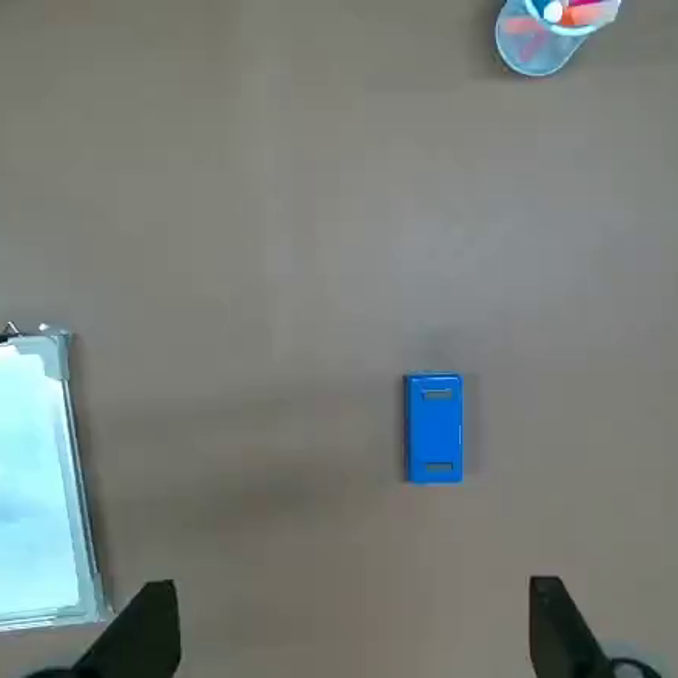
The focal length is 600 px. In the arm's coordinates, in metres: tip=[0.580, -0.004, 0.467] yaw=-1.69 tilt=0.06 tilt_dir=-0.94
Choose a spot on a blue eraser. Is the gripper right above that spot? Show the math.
Blue eraser: pixel (432, 393)
Going straight down, the gripper lands at: (366, 392)
Gap right in the picture ~ 0.064 m
Gap up in the picture ~ 0.001 m
Picture right, in the arm's axes = (cos(yaw), sin(yaw)) = (cos(-1.69), sin(-1.69)) = (-0.119, -0.993)
Picture up, in the arm's axes = (-sin(yaw), cos(yaw)) = (0.993, -0.119)
Move = gap right * picture right + gap up * picture up = 0.064 * (-0.119, -0.993) + 0.001 * (0.993, -0.119) = (-0.007, -0.064) m
New position = tip + move = (0.580, -0.004) + (-0.007, -0.064) = (0.573, -0.068) m
Distance to move = sqrt((-0.007)**2 + (-0.064)**2) = 0.064 m
Lined up (within 0.02 m)? 0.064 >= 0.02, so no
